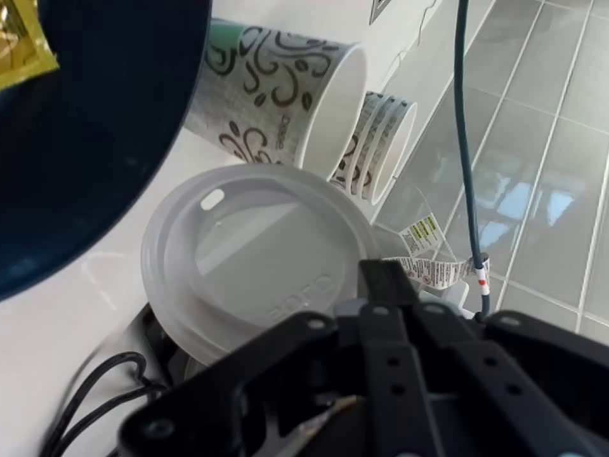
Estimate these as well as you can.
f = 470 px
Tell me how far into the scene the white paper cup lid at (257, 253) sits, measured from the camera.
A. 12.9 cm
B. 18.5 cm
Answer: B
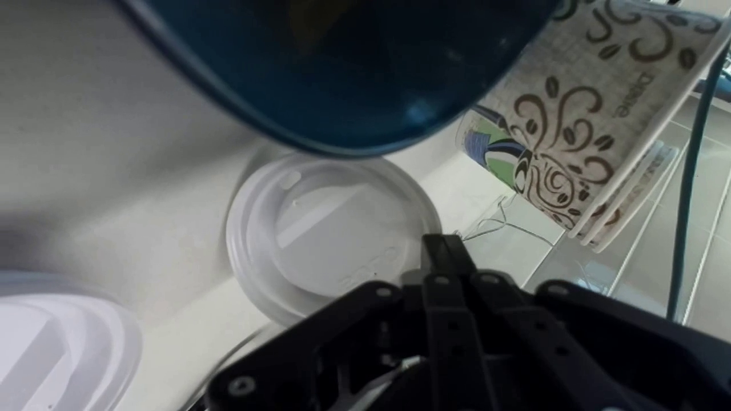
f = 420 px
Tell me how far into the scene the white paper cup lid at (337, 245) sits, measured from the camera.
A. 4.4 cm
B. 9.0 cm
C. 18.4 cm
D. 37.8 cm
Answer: C
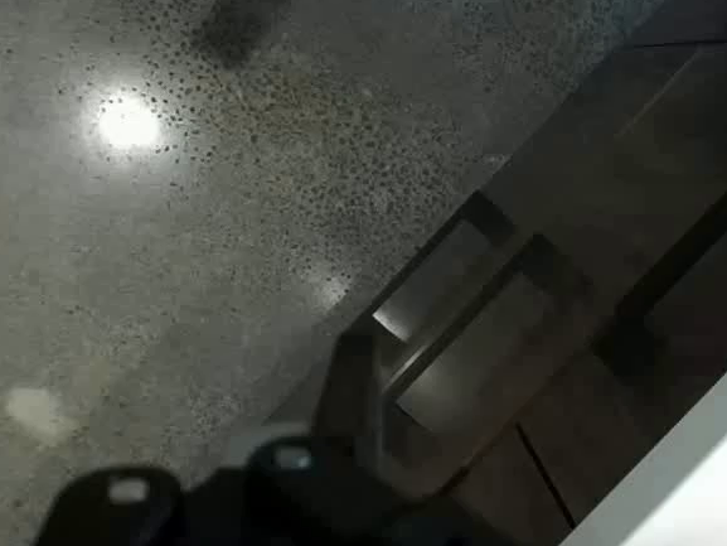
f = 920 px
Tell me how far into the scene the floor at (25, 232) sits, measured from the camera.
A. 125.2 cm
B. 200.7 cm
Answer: A
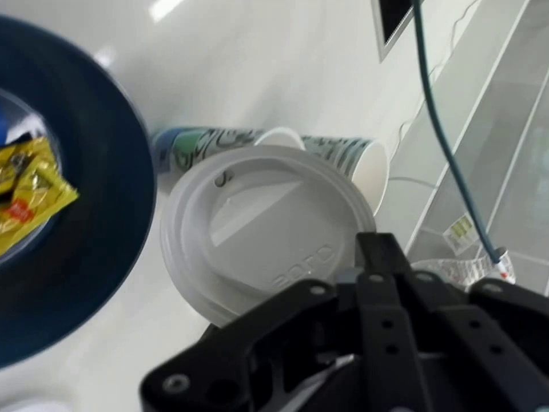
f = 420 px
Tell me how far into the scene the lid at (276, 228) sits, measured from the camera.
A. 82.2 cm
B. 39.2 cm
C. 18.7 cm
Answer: C
